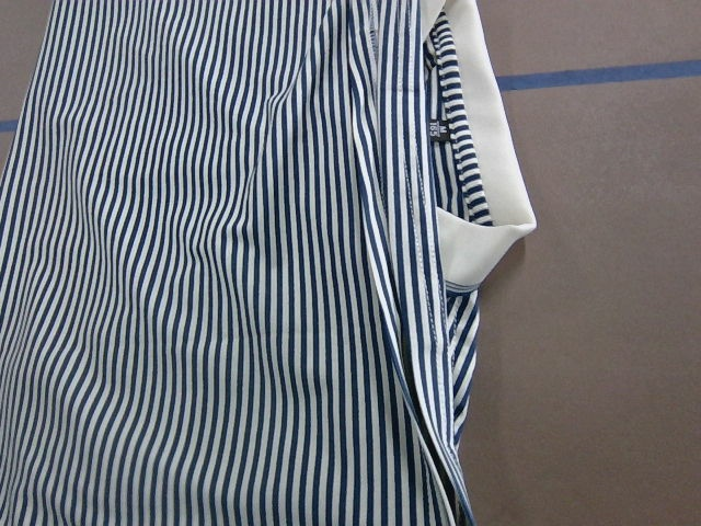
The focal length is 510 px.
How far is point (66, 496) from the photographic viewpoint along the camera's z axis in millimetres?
264

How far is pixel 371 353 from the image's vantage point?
25.4 cm

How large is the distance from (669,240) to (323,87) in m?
0.209

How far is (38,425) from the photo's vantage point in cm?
27.9

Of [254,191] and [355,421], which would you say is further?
[254,191]

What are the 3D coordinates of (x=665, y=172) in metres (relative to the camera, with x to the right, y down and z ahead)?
(0.157, -0.044, 0.253)

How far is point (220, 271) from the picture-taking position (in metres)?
0.283

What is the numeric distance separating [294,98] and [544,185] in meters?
0.154

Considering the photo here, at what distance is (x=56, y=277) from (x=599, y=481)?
315mm

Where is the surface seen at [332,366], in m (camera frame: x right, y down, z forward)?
(-0.010, 0.053, 0.255)

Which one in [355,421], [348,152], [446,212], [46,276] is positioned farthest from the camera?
[46,276]

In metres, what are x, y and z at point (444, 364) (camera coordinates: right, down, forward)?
(0.043, 0.048, 0.236)

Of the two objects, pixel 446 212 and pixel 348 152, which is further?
pixel 348 152

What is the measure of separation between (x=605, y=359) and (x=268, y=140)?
0.694ft

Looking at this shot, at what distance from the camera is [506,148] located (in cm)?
27.2

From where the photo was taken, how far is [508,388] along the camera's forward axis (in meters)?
0.239

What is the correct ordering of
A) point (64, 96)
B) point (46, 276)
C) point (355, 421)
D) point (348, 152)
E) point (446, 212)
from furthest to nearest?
1. point (64, 96)
2. point (46, 276)
3. point (348, 152)
4. point (446, 212)
5. point (355, 421)

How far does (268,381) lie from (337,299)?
0.055 meters

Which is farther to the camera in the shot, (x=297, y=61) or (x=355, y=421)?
(x=297, y=61)

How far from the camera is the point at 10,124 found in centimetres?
37.8

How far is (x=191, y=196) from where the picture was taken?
31.0 cm

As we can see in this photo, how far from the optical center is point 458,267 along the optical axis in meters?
0.249

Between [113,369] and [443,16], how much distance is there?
0.918ft
